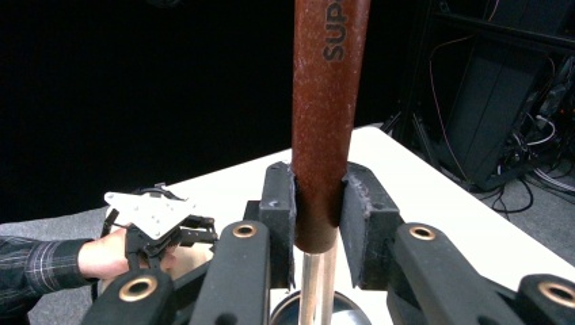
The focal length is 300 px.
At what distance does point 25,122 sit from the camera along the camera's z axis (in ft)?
2.967

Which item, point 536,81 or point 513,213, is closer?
point 536,81

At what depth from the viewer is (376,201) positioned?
0.249 feet

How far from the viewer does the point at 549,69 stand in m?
1.115

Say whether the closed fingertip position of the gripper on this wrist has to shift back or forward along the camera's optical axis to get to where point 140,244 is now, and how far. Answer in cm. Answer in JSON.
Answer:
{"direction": "forward", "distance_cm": 22.9}

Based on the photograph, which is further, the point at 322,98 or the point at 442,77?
the point at 442,77

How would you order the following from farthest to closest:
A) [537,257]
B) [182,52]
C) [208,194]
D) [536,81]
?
[536,81] → [182,52] → [208,194] → [537,257]

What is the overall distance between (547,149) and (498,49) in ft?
2.209

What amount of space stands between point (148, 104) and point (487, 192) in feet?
4.930

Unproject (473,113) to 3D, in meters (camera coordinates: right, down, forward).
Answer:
(0.777, -0.205, 1.217)

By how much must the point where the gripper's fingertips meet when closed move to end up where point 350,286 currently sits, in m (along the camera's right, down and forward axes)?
(0.075, 0.158, 0.277)

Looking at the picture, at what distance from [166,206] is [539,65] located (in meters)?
1.221

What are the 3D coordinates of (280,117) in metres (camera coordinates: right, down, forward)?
(-0.028, -0.183, 1.193)

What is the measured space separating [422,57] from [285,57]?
1.792 ft

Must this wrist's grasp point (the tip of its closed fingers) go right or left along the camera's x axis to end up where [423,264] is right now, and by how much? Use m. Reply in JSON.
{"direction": "right", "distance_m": 0.018}

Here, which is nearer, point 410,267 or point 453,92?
point 410,267

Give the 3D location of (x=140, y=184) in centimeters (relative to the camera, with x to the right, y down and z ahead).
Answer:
(-57.5, 8.9, 115.4)

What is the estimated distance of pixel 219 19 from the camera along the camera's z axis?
3.010 ft

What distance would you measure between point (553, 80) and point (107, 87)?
5.606 feet

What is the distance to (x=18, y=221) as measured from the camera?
110.5cm

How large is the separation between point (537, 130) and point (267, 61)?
126.0 centimetres

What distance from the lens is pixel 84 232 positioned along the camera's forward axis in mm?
1171

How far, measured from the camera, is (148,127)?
103.7 centimetres

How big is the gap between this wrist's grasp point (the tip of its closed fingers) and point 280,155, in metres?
0.520

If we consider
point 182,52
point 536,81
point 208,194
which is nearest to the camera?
point 208,194

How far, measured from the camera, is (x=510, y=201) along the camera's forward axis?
134.4 cm

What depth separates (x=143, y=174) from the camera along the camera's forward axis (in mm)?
1131
